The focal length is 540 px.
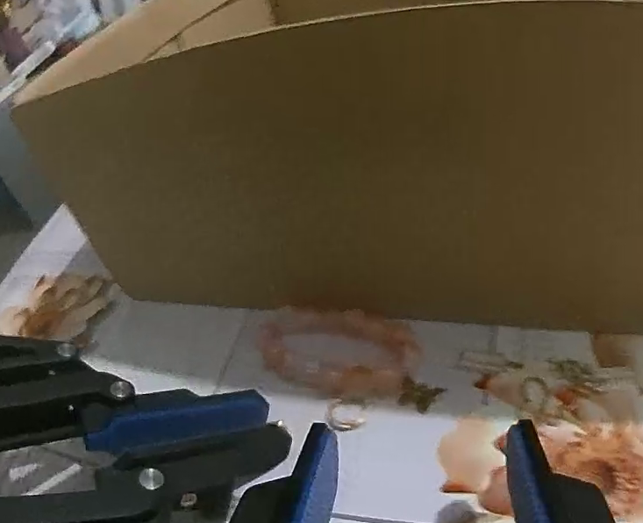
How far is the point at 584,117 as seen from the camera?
108mm

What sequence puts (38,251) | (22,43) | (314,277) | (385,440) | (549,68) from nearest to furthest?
(549,68) → (385,440) → (314,277) → (38,251) → (22,43)

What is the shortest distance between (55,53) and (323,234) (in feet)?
5.313

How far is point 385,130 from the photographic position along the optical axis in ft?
0.435

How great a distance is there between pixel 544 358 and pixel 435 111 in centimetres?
8.8

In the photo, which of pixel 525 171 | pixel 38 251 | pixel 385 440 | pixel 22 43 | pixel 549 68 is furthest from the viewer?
pixel 22 43

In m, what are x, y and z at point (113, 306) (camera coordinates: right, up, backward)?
(-0.106, -0.021, -0.259)

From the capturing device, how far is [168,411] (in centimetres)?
15.5

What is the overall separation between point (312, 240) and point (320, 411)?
2.23 inches

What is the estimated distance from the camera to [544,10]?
0.308ft

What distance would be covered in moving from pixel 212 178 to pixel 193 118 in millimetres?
23

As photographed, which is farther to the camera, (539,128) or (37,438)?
(37,438)

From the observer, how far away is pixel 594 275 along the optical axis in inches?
5.56

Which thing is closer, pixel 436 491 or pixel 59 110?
pixel 436 491

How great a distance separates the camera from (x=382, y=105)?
127 millimetres

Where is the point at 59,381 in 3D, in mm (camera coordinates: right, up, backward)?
(-84, -35, -153)

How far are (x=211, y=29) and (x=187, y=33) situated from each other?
0.071ft

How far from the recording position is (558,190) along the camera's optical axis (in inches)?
4.94

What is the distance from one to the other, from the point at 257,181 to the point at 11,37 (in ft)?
6.289

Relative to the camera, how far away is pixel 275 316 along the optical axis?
0.695ft

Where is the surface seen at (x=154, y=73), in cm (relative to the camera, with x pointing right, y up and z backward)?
(-4.9, 5.4, -14.4)

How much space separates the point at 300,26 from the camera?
118 mm
